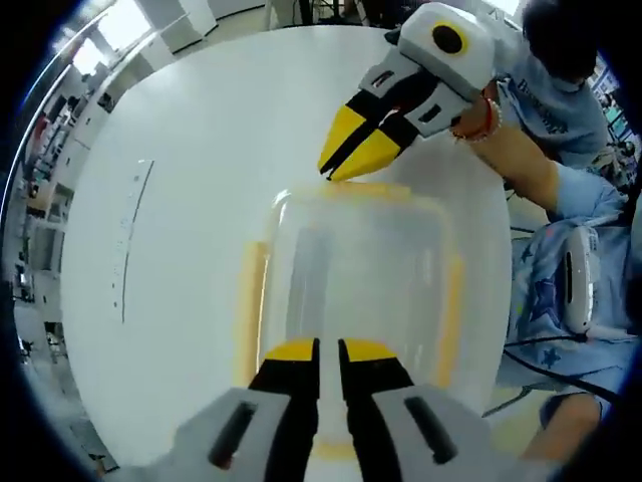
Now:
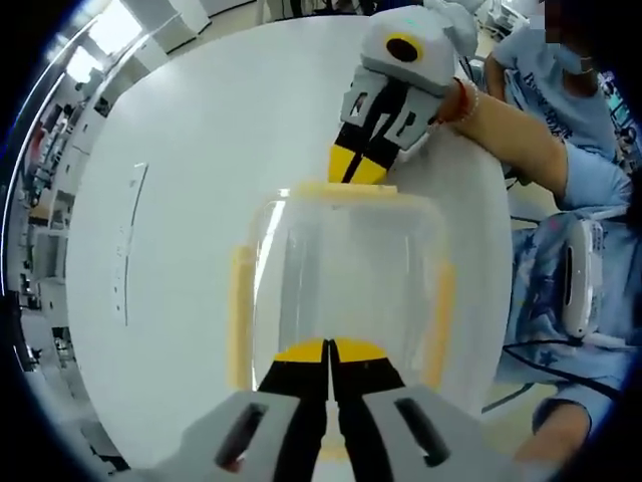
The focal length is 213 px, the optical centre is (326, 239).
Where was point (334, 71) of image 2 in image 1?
[345, 78]
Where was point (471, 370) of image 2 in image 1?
[474, 371]
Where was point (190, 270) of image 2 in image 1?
[194, 268]
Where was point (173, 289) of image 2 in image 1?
[174, 287]
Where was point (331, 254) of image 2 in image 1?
[342, 255]
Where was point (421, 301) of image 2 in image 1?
[428, 303]
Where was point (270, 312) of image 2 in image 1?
[278, 312]
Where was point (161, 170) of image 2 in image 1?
[166, 165]
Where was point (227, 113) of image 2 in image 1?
[237, 113]
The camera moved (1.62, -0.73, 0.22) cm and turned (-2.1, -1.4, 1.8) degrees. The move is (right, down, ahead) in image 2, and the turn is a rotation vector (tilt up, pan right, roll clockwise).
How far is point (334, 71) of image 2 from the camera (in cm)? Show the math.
In image 1: (345, 78)
Lens distortion: too large to triangulate
Depth ≈ 25.0 cm
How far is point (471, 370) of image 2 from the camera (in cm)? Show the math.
In image 1: (474, 371)
Lens distortion: too large to triangulate
Depth ≈ 17.1 cm
